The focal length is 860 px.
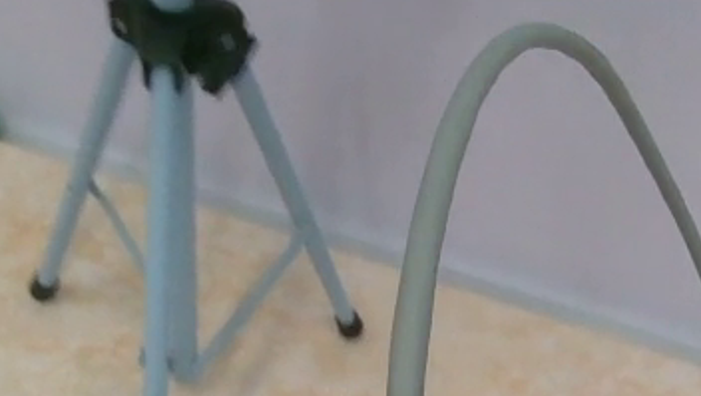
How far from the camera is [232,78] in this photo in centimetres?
40.9

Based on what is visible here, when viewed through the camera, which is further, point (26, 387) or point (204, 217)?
point (204, 217)

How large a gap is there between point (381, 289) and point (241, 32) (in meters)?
0.346

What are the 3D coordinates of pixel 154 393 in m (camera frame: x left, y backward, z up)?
(0.105, -0.464, -0.105)

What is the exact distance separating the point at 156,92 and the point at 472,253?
15.40 inches

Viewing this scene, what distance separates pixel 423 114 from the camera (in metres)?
0.670

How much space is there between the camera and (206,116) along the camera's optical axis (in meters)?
0.761

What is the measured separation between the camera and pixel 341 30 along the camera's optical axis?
0.651 metres

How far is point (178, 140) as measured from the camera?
0.426 m

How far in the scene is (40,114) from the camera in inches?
31.71

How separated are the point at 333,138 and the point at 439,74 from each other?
111 mm

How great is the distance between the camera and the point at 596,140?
635 mm

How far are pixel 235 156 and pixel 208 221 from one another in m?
0.063

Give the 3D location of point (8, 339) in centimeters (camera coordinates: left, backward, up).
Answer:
(24.4, -63.5, -10.3)

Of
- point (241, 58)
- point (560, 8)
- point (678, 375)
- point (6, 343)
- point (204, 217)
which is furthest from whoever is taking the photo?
point (204, 217)

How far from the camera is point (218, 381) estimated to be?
0.629m

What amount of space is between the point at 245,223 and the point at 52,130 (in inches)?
7.88

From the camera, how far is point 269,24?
2.205 feet

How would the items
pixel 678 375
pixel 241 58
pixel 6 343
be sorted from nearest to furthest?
pixel 241 58 → pixel 6 343 → pixel 678 375

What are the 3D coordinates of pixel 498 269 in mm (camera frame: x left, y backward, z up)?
(-129, -736, -62)

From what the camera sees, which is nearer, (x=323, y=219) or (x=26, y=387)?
(x=26, y=387)

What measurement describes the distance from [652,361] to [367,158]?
11.53 inches
